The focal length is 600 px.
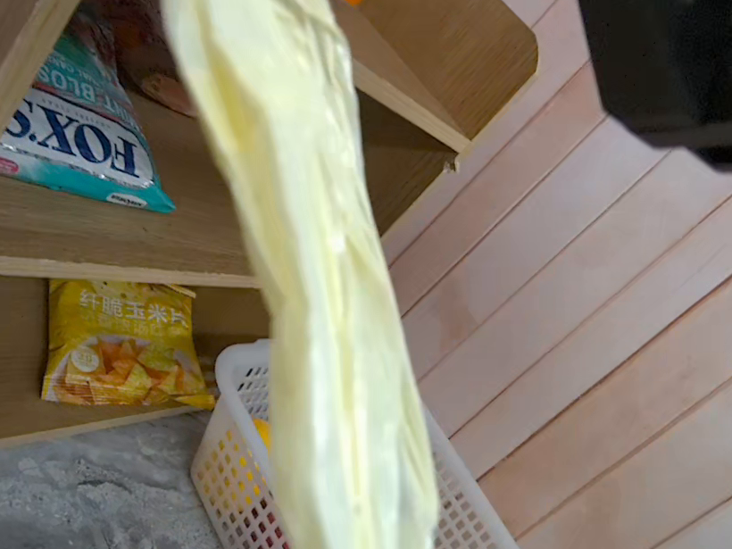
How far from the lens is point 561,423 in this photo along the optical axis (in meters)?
0.62

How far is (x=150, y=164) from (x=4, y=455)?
0.20 m

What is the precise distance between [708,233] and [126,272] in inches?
20.11

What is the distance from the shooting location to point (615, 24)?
10.8 centimetres

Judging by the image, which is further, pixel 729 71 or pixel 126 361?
pixel 126 361

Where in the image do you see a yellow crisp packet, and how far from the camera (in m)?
(124, 341), 0.470 m

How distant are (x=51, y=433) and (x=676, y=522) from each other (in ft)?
1.76

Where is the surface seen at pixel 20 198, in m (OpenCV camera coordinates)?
(-0.169, -0.035, 0.293)

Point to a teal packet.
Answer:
[81,142]

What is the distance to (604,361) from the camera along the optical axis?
0.60 metres

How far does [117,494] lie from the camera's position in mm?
428

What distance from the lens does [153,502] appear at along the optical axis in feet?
1.46

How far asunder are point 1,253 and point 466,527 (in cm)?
47.5

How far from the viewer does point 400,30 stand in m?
0.48

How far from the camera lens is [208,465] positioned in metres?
0.45

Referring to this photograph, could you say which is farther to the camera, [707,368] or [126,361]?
[707,368]

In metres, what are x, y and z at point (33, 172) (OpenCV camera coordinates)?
(-0.163, -0.046, 0.294)

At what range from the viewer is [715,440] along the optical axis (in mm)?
549
